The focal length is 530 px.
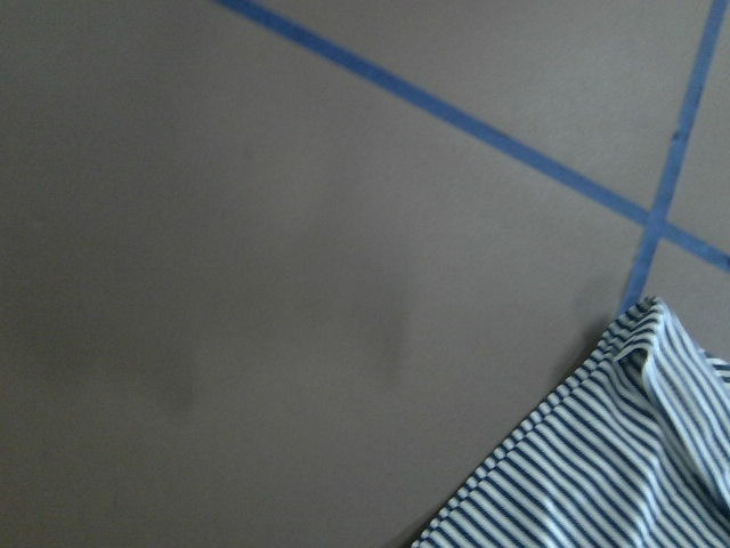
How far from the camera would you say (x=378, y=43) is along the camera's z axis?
0.823 feet

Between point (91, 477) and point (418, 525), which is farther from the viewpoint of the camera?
point (418, 525)

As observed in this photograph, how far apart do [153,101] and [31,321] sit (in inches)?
4.10

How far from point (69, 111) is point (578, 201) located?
236 millimetres

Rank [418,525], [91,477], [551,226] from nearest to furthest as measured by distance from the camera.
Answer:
[91,477]
[418,525]
[551,226]

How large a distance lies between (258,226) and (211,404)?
0.078 m

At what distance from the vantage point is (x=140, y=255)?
22.1cm

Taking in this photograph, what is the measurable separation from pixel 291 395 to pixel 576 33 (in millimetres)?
229

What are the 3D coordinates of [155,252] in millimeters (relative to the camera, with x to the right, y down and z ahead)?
(-88, -10, 222)

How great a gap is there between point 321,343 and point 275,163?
0.269ft

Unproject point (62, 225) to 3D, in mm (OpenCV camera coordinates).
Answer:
(-124, -21, 216)

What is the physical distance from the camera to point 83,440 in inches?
8.30

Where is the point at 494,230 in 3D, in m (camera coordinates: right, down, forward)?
(0.062, -0.023, 0.254)

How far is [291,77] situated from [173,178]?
7.0cm

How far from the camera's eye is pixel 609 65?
272mm

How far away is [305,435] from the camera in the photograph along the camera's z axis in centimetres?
22.7

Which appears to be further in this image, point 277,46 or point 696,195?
point 696,195

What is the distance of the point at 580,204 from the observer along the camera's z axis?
263 millimetres

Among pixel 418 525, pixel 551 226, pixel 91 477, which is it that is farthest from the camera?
pixel 551 226

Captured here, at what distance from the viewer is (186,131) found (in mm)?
230

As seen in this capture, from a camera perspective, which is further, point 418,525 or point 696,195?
point 696,195

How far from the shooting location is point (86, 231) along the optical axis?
0.218 meters

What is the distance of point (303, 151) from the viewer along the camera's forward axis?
0.239 metres
